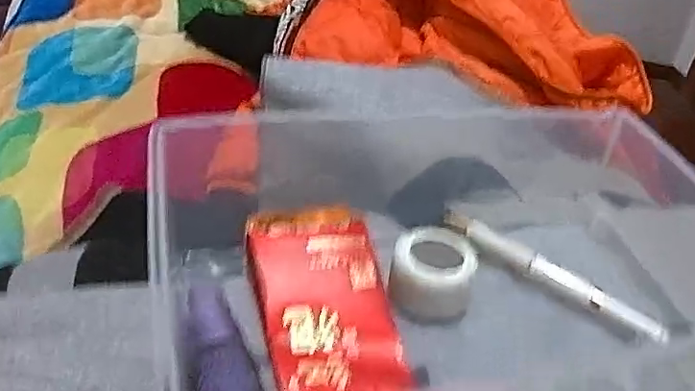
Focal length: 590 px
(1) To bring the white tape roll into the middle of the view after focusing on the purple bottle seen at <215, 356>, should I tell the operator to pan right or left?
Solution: Right.
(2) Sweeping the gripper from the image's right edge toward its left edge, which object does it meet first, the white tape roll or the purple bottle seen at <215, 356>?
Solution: The white tape roll.
